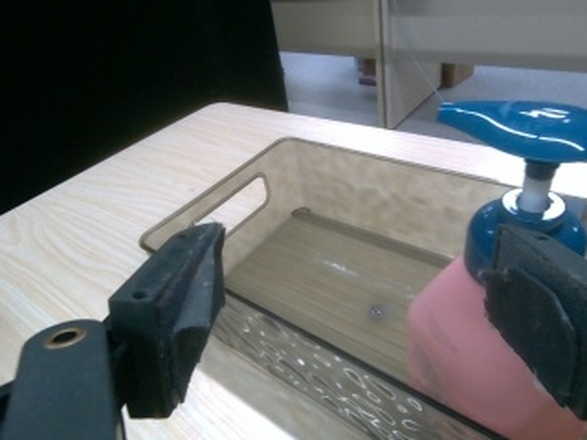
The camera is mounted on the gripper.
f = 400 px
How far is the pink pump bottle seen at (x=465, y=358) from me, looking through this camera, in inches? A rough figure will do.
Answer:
6 in
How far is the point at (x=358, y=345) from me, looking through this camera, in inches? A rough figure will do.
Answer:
10 in
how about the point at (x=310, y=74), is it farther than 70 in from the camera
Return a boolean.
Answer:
true
